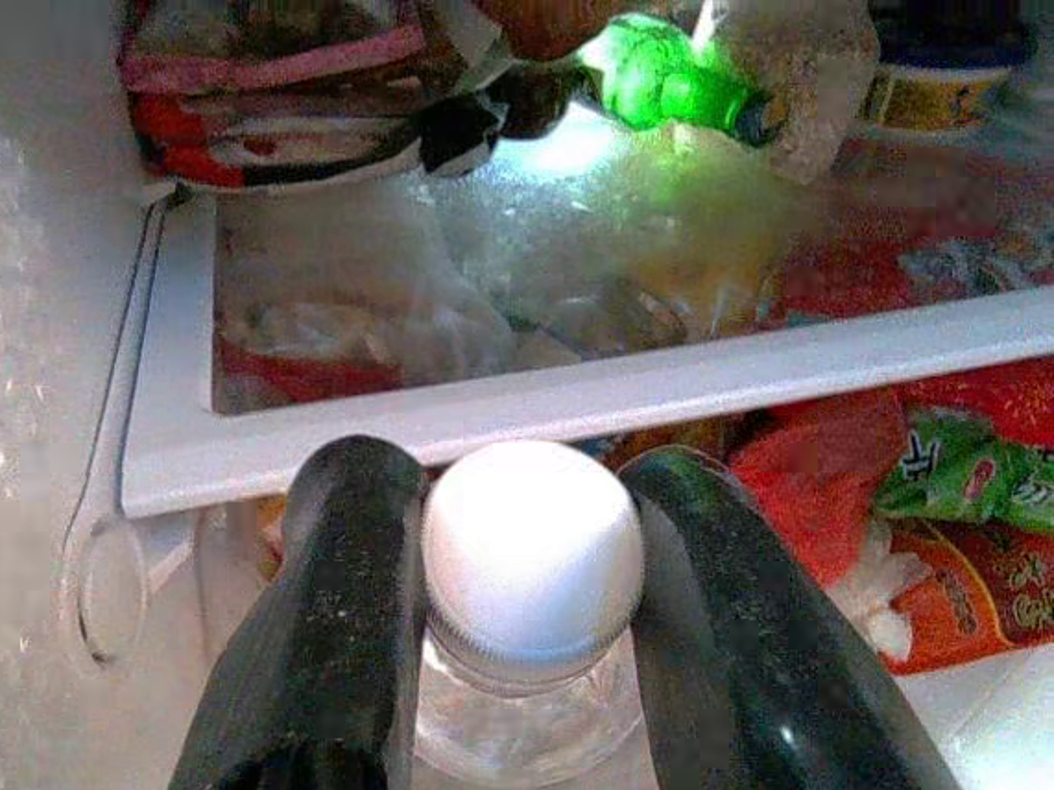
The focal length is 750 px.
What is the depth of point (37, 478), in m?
0.177
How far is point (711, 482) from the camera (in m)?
0.085
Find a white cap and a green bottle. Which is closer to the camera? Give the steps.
White cap: at (530, 526), depth ≈ 8.6 cm
Green bottle: at (650, 82), depth ≈ 46.1 cm
Comparison: 8.6 < 46.1
Closer to the camera: white cap
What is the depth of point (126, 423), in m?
0.246
